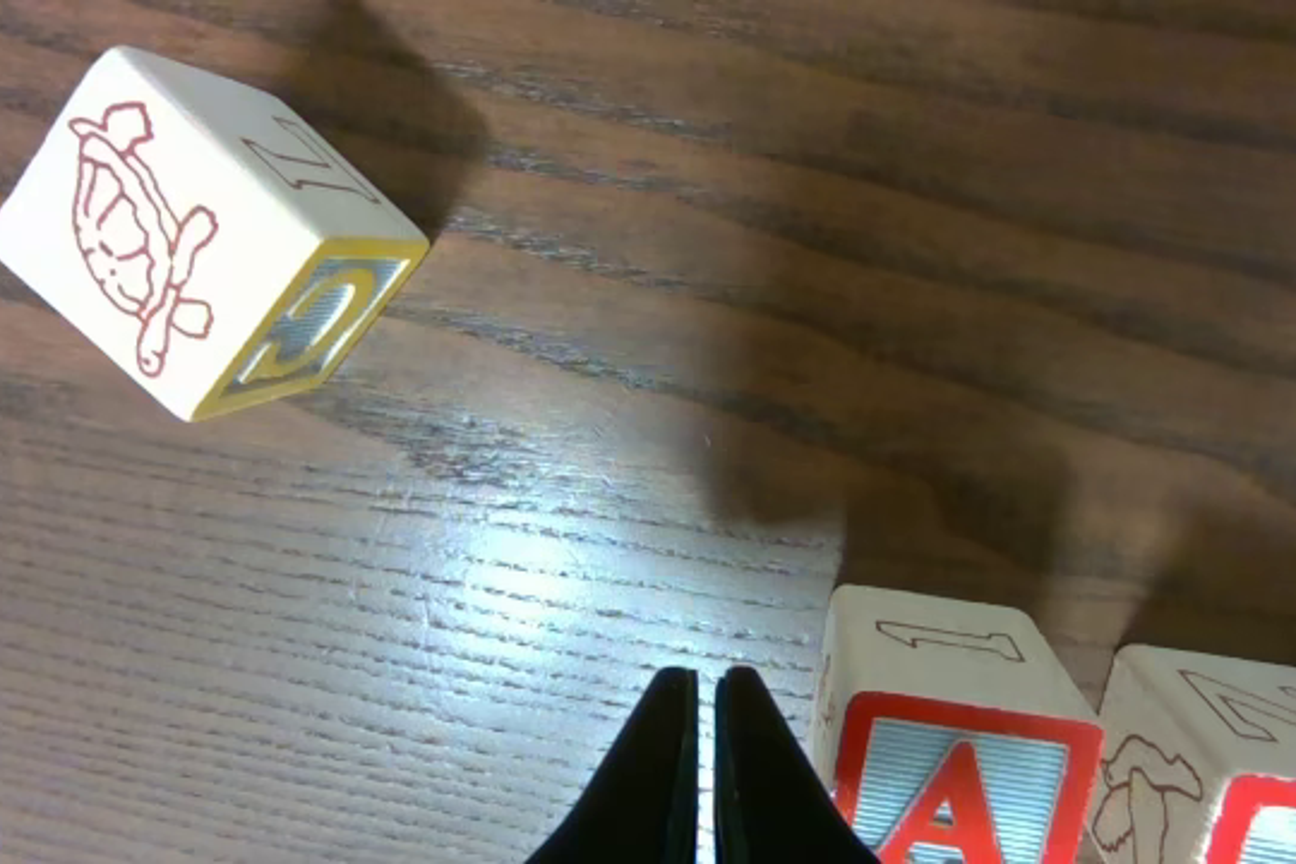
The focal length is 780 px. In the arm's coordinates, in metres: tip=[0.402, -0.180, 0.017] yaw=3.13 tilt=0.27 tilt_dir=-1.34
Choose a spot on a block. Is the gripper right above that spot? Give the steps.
Block: at (195, 229)
Where the gripper would land: (703, 618)
Offset right in the picture ≈ -0.055 m
Offset up in the picture ≈ 0.056 m
Picture right, in the arm's axes = (cos(yaw), sin(yaw)) = (cos(3.13), sin(3.13)) = (-1.000, 0.012)
Picture up, in the arm's axes = (-sin(yaw), cos(yaw)) = (-0.012, -1.000)
Move = offset right × picture right + offset up × picture up = -0.055 × (-1.000, 0.012) + 0.056 × (-0.012, -1.000) = (0.054, -0.057) m
New position = tip + move = (0.402, -0.180) + (0.054, -0.057) = (0.456, -0.237) m
Length of the move = √(0.054² + (-0.057)²) = 0.079 m
Lined up (within 0.02 m)? 0.079 ≥ 0.02, so no
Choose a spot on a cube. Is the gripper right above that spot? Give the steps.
Cube: at (1261, 771)
Where the gripper would land: (703, 618)
Offset right in the picture ≈ 0.063 m
Offset up in the picture ≈ -0.001 m
Picture right, in the arm's axes = (cos(yaw), sin(yaw)) = (cos(3.13), sin(3.13)) = (-1.000, 0.012)
Picture up, in the arm's axes = (-sin(yaw), cos(yaw)) = (-0.012, -1.000)
Move = offset right × picture right + offset up × picture up = 0.063 × (-1.000, 0.012) + (-0.001) × (-0.012, -1.000) = (-0.063, 0.002) m
New position = tip + move = (0.402, -0.180) + (-0.063, 0.002) = (0.339, -0.178) m
Length of the move = √((-0.063)² + 0.002²) = 0.063 m
Lined up (within 0.02 m)? 0.063 ≥ 0.02, so no
